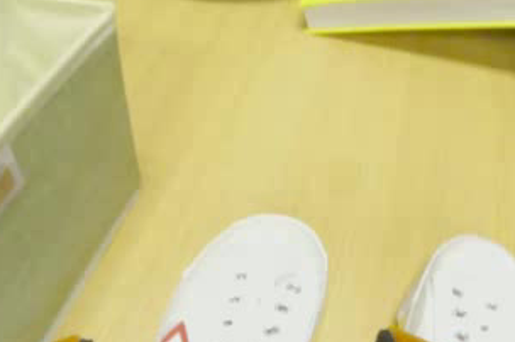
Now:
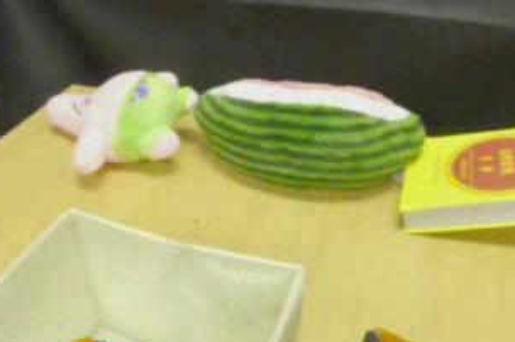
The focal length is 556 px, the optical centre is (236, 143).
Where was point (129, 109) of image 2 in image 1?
out of view
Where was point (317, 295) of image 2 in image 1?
[194, 90]
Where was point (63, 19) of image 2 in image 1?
out of view
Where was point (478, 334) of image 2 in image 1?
[370, 137]
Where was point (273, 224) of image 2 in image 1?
[164, 27]
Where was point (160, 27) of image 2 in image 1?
out of view
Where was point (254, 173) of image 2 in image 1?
out of view
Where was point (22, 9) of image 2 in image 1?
out of view
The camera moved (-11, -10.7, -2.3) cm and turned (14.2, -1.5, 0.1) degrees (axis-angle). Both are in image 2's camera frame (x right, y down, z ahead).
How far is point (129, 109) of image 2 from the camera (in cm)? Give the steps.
In image 1: out of view, so can't triangulate
Depth by eye ≈ 73.6 cm
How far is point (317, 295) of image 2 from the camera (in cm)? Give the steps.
In image 1: (194, 90)
Lens distortion: too large to triangulate
Depth by eye ≈ 55.4 cm
